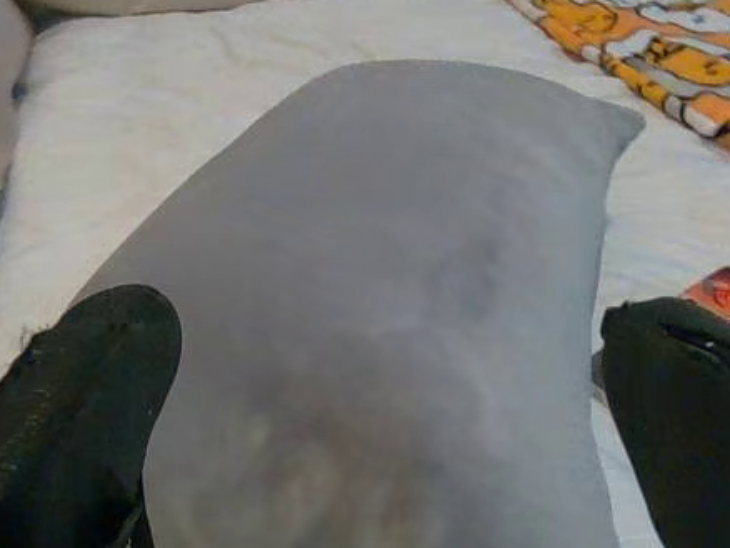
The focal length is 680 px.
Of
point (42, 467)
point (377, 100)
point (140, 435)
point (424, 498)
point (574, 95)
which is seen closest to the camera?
point (42, 467)

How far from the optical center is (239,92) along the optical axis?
0.727m

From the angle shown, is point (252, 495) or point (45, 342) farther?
point (252, 495)

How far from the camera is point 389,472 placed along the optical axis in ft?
0.647

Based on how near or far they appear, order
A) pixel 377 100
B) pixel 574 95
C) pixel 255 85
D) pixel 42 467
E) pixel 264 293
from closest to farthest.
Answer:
1. pixel 42 467
2. pixel 264 293
3. pixel 377 100
4. pixel 574 95
5. pixel 255 85

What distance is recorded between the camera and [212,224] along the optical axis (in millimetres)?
270

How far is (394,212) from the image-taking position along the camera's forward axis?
27.7 cm

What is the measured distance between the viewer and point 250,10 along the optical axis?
0.938m

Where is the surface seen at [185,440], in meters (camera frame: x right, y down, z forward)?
(-0.055, 0.051, 0.205)

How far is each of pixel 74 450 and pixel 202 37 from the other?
34.25 inches

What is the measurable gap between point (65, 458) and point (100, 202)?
1.700 ft

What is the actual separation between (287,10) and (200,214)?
740 millimetres

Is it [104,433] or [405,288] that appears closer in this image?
[104,433]

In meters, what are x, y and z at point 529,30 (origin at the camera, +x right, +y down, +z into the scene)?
(0.205, -0.305, 0.866)

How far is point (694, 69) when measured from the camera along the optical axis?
719 mm

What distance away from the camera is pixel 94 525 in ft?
0.236

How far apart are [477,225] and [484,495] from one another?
12.2 cm

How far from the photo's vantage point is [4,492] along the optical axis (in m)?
0.058

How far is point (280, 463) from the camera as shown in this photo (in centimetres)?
20.0

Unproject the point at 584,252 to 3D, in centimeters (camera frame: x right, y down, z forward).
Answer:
(10.2, -1.0, 32.5)

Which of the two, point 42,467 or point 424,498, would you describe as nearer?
point 42,467

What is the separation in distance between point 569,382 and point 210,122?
1.665ft
